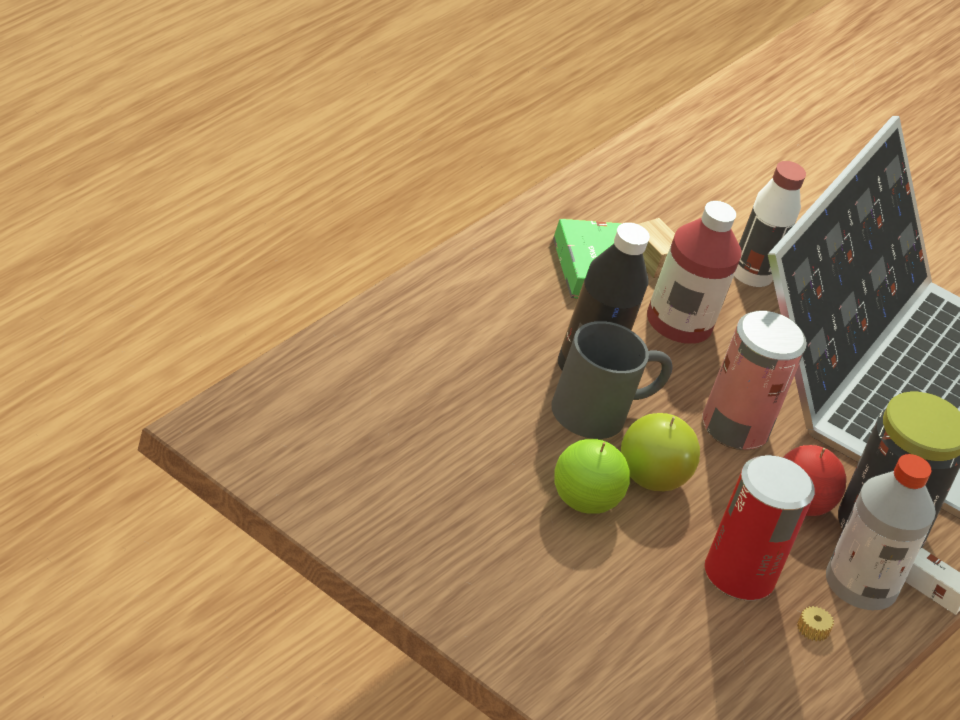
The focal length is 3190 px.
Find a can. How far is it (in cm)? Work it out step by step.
Pixel: (759, 527)
Edges: (730, 596), (787, 460)
Apparent span = sqrt((787 - 730)**2 + (596 - 460)**2) = 147 px
Actual span ~ 13.3 cm
Depth = focal length * actual span / apparent span = 3190 * 13.3 / 147 = 288.6 cm
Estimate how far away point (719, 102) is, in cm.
339.3
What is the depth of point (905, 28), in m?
3.594
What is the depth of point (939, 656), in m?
3.757
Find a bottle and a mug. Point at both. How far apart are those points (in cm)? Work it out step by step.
Bottle: at (696, 276), depth ~ 301.7 cm
Mug: at (604, 379), depth ~ 288.5 cm
Gap in the image plane ~ 13.3 cm
Depth gap = 301.7 - 288.5 = 13.2 cm
Straight-line distance = sqrt(gap in the image plane**2 + depth gap**2) = sqrt(13.3**2 + 13.2**2) = 18.7 cm
